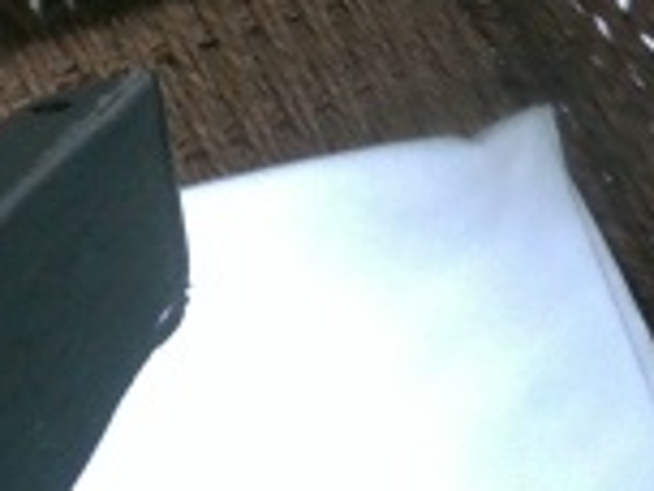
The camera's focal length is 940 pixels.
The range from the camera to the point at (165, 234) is 3.7 inches.
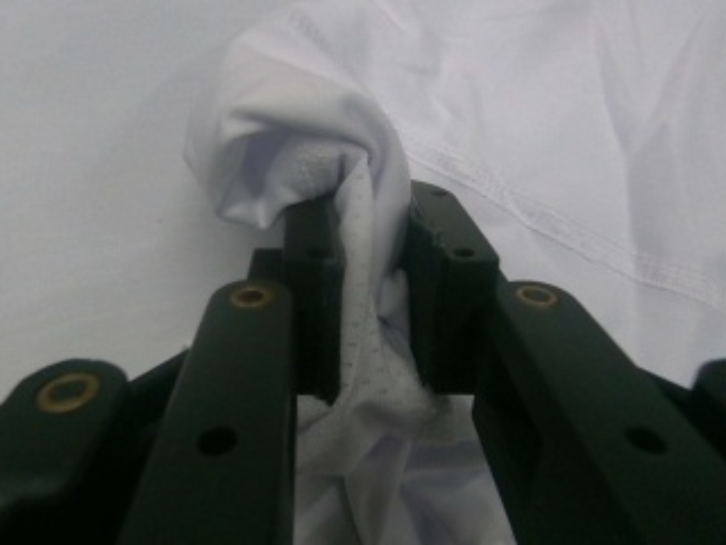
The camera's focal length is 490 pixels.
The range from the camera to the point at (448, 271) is 3.0 inches.
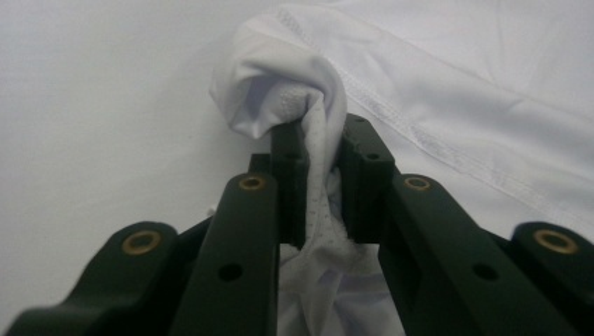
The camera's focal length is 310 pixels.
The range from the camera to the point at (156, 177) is 4.1 inches.
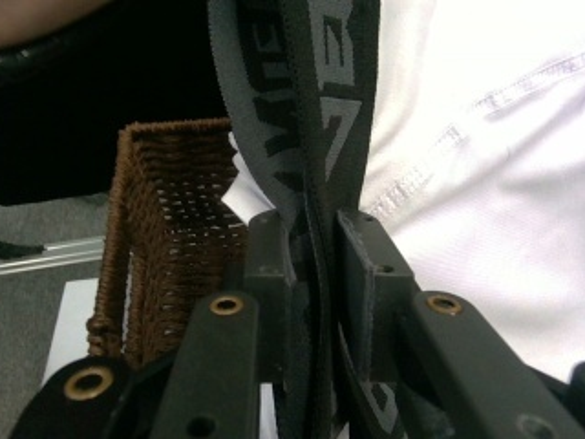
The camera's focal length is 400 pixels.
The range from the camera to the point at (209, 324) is 2.4 inches.
